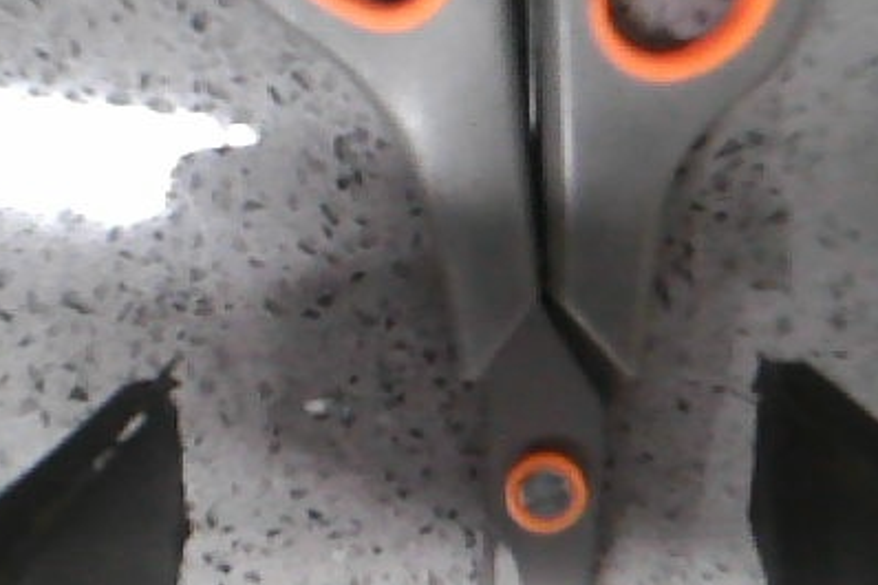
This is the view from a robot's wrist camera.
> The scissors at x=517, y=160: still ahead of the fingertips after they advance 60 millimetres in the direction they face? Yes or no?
No.
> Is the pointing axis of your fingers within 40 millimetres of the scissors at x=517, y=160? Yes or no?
Yes.
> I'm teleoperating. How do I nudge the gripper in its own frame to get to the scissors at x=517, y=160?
Right: 6 millimetres, up: 25 millimetres, forward: 24 millimetres.
